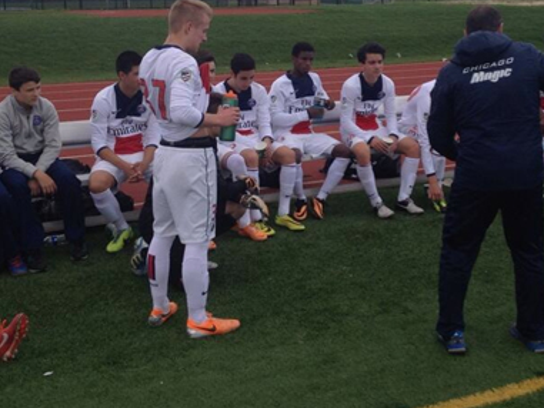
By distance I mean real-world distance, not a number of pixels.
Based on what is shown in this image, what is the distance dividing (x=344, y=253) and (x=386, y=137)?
1729mm

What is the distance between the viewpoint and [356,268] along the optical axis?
19.1 ft

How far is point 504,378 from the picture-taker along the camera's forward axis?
13.2 feet

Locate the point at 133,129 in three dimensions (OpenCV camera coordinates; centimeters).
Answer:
(-114, -62, 672)

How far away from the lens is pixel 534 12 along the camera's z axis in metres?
32.9

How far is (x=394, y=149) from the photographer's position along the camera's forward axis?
7.43m

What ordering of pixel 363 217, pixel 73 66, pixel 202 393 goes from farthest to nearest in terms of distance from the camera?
pixel 73 66 → pixel 363 217 → pixel 202 393

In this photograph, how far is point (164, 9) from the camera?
3503cm

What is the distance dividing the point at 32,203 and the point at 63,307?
1.26 meters

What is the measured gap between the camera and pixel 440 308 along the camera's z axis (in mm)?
4369

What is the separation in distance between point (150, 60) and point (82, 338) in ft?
5.45

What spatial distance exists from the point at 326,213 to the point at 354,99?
1.13 meters

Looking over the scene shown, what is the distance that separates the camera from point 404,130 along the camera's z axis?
7816 millimetres

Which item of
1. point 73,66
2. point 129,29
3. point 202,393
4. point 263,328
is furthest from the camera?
point 129,29

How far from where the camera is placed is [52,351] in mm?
4598

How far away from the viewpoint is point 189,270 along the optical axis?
181 inches

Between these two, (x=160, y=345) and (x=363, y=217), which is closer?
(x=160, y=345)

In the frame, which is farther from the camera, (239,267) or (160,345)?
(239,267)

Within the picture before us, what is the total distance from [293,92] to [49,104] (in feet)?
7.55

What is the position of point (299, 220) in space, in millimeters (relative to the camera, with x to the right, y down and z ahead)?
(240, 145, 7090)

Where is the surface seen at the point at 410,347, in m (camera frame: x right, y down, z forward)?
(0.77, 0.80, 4.45)

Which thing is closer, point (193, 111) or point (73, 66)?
point (193, 111)

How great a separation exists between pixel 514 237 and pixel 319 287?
1.64 metres
